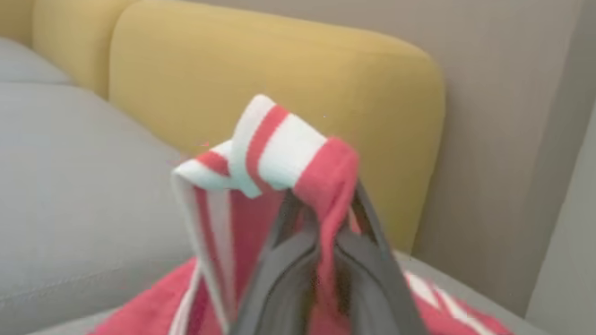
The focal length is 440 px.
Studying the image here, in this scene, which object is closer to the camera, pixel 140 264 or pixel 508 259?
pixel 140 264

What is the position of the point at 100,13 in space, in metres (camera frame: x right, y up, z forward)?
(-0.696, 0.545, 1.553)

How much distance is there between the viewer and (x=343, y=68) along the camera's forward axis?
0.724 m

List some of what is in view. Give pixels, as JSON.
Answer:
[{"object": "striped cloth", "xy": [280, 161]}]

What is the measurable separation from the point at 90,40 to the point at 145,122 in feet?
1.797

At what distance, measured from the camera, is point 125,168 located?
841 millimetres

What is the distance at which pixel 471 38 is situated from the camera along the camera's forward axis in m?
0.839

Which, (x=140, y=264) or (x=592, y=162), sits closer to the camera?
(x=140, y=264)

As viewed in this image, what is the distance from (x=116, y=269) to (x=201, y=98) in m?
0.538

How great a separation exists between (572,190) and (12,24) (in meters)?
2.666

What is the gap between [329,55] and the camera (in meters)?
0.748

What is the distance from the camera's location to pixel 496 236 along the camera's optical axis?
846mm

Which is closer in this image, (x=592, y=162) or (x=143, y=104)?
(x=592, y=162)

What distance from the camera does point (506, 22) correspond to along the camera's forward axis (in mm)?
785

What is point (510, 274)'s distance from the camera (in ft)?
2.915

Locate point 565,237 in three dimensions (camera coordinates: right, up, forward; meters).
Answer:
(0.629, -0.167, 0.996)

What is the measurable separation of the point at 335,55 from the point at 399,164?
235 millimetres

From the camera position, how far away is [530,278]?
1008 mm
